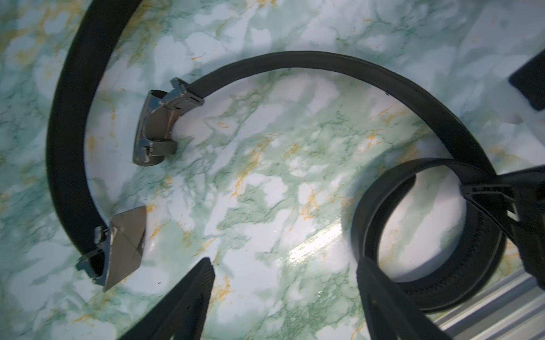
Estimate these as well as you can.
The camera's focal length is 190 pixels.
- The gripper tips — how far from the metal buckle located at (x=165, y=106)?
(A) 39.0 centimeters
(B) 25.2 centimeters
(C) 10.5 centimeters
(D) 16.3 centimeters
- (D)
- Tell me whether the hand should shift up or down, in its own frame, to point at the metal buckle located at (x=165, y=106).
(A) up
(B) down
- (A)
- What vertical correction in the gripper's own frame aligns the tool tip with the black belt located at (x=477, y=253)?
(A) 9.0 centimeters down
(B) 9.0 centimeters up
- (A)
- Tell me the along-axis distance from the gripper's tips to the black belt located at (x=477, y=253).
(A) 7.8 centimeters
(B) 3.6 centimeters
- (A)
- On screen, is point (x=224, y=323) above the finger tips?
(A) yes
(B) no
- (B)
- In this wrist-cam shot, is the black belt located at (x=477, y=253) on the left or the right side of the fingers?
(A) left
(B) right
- (B)
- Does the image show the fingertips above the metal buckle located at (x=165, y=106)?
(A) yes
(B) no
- (B)
